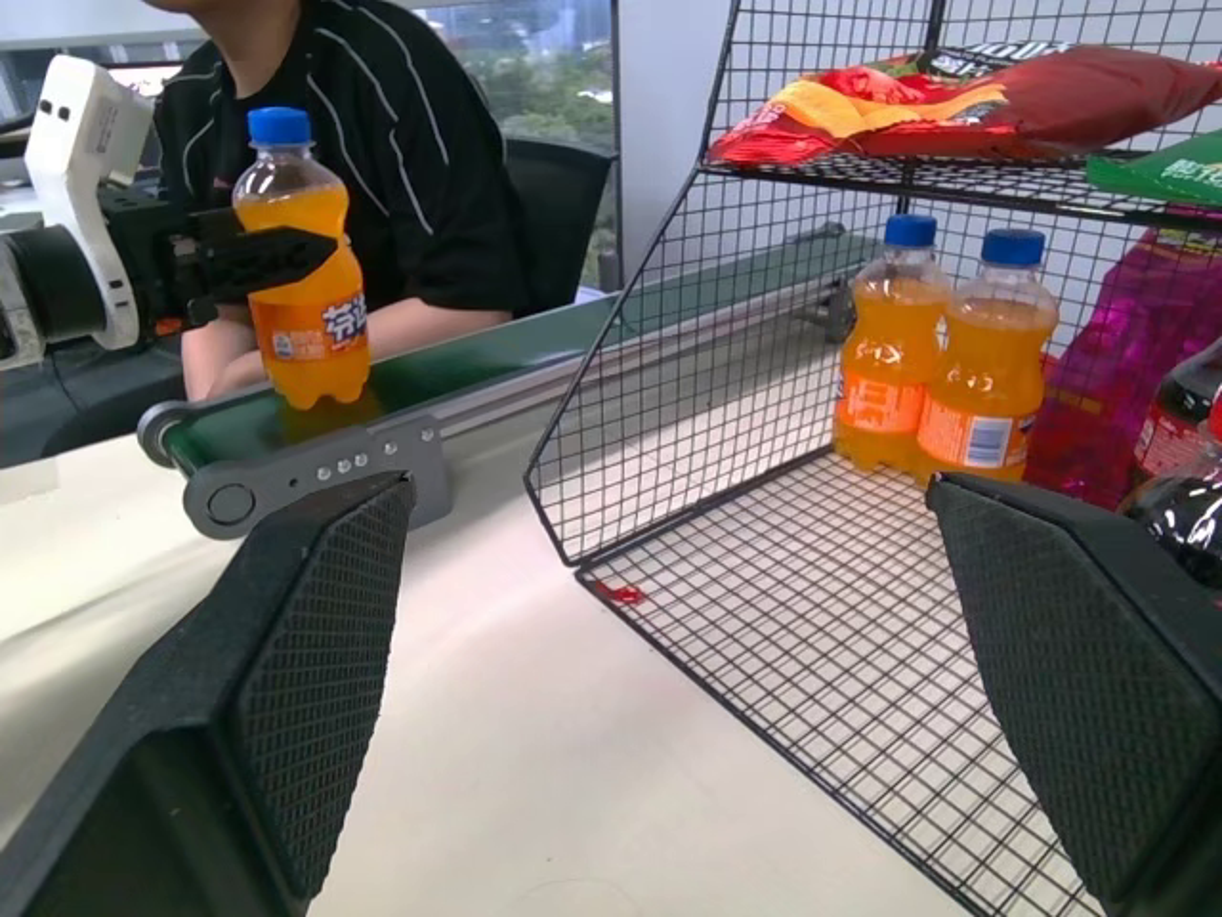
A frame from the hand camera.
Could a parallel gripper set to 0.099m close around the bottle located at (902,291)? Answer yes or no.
Yes.
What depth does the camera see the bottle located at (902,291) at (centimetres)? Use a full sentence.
Relative to the camera, the bottle located at (902,291) sits at a depth of 42.9cm.
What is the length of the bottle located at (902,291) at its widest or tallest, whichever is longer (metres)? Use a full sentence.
The span of the bottle located at (902,291) along its longest direction is 0.153m.
